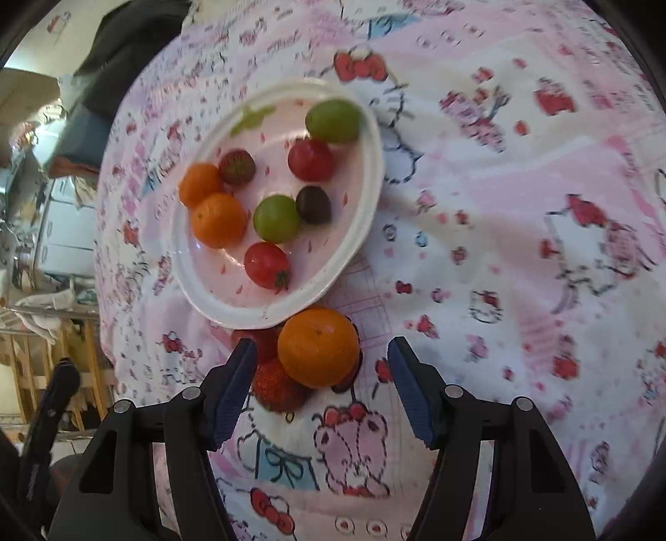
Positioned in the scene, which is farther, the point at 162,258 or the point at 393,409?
the point at 162,258

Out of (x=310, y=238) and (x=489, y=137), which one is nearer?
(x=489, y=137)

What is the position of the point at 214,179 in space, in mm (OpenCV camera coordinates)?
(-89, -80, 188)

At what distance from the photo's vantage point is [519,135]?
9.9 centimetres

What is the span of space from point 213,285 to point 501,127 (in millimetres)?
234

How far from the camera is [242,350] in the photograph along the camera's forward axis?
104mm

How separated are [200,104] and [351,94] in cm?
23.1

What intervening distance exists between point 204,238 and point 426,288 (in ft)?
0.519

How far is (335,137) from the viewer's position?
0.451ft

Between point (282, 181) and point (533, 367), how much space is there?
7.96 inches

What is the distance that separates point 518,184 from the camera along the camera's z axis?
0.097 metres

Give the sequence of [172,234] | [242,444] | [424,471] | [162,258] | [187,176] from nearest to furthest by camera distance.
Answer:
1. [424,471]
2. [242,444]
3. [187,176]
4. [172,234]
5. [162,258]

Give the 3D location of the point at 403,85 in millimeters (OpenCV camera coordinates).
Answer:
(54, -128, 131)

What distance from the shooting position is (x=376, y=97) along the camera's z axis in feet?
0.458

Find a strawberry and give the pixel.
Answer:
[277, 387]

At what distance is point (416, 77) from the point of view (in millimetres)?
125

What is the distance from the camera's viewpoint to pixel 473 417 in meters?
0.058

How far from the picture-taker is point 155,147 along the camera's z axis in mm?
287
